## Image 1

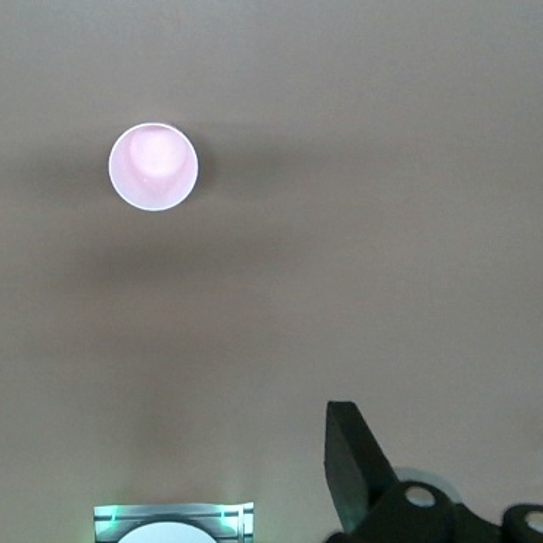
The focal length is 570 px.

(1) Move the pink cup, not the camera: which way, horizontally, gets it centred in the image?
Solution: Right.
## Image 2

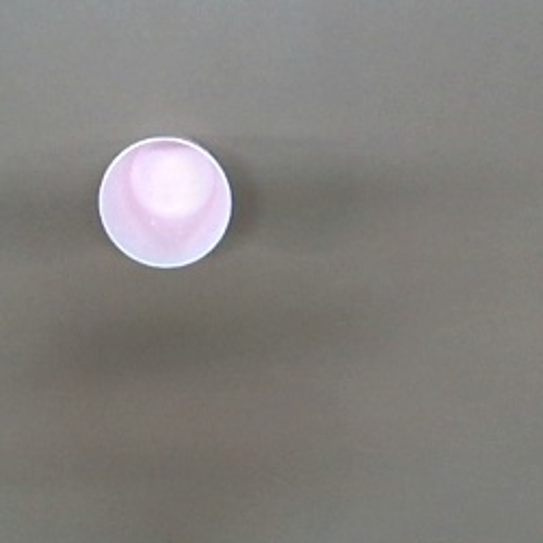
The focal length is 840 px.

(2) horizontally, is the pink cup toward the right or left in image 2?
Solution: Left.
